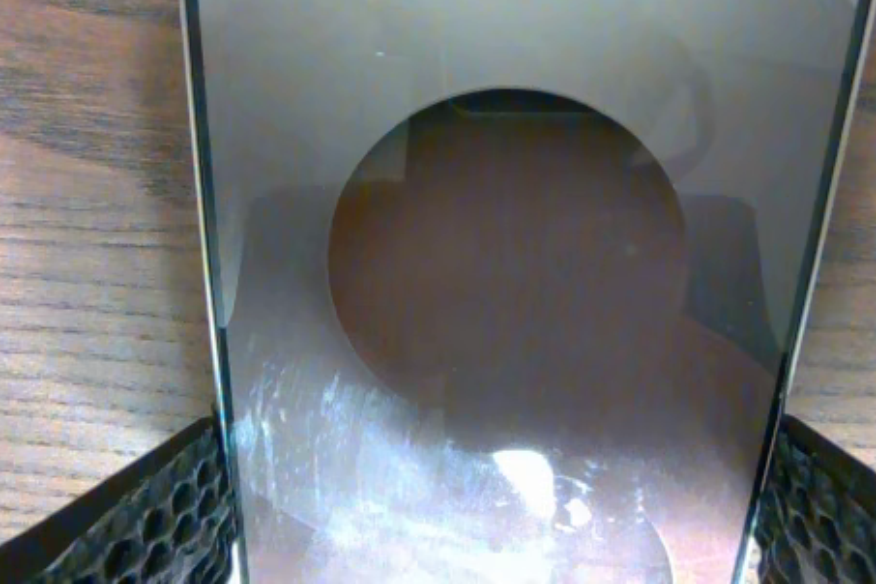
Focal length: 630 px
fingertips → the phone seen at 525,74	5.8 cm
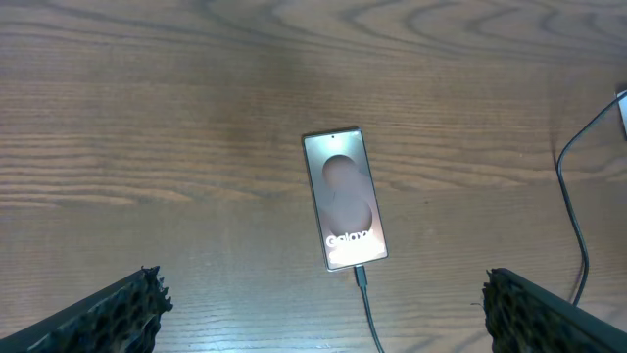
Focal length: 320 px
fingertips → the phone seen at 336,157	30.2 cm
